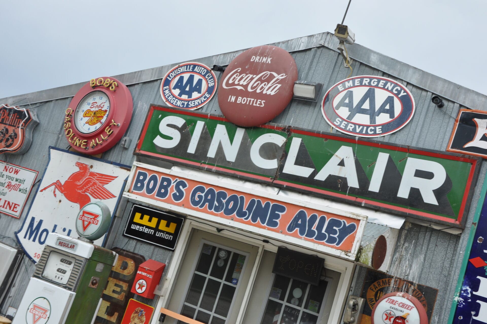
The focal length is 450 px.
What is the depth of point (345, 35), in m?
6.141
